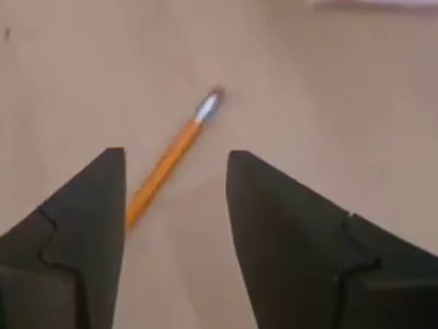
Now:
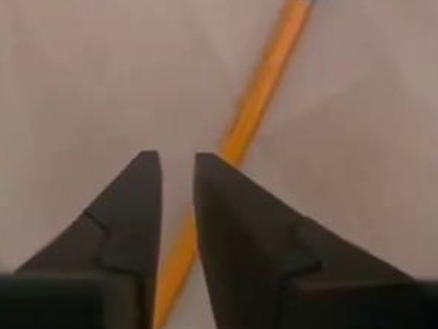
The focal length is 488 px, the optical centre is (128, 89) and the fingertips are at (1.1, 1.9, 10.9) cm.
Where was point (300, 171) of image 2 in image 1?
[178, 226]
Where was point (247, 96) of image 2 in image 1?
[154, 172]
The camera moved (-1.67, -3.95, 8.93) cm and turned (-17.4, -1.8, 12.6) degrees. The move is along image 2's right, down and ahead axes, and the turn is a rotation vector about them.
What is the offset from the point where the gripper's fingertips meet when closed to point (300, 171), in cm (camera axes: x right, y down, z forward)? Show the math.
Same point in image 1: (178, 226)
Lens distortion: small
With the camera's turn undone = (178, 226) rotated by (17.4, 1.8, -12.6) degrees = (203, 60)
Shift in y = 60 - 171 = -111 px
Pixels from centre = 60 - 89 = -29 px
Depth = (focal length * move down - pixels from centre * move ahead) / shift = (488 * (-3.95) - (-29) * 8.93) / (-111) = (-1927.6 - (-258.97)) / (-111) = -1668.63 / (-111) = 15.0 cm
Right of the camera = (x - centre x) * depth / focal length = (300 - 128) * 15.0 / 488 = 5.3 cm
Down from the camera = (y - centre y) * depth / focal length = (171 - 89) * 15.0 / 488 = 2.5 cm
Offset = (right, down, depth) - fingertips = (5.3, 2.5, 15.0) - (1.1, 1.9, 10.9) = (4.2, 0.6, 4.1) cm
Would closing now pinch that exact spot? no
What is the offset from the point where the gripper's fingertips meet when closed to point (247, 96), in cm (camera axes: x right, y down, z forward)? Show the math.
Same point in image 1: (154, 172)
Lens distortion: small
With the camera's turn undone = (154, 172) rotated by (17.4, 1.8, -12.6) degrees = (170, 14)
Shift in y = 14 - 96 = -82 px
Pixels from centre = 14 - 89 = -75 px
Depth = (focal length * move down - pixels from centre * move ahead) / shift = (488 * (-3.95) - (-75) * 8.93) / (-82) = (-1927.6 - (-669.75)) / (-82) = -1257.85 / (-82) = 15.3 cm
Right of the camera = (x - centre x) * depth / focal length = (247 - 128) * 15.3 / 488 = 3.7 cm
Down from the camera = (y - centre y) * depth / focal length = (96 - 89) * 15.3 / 488 = 0.2 cm
Offset = (right, down, depth) - fingertips = (3.7, 0.2, 15.3) - (1.1, 1.9, 10.9) = (2.6, -1.7, 4.4) cm
Would closing now pinch that exact spot? no
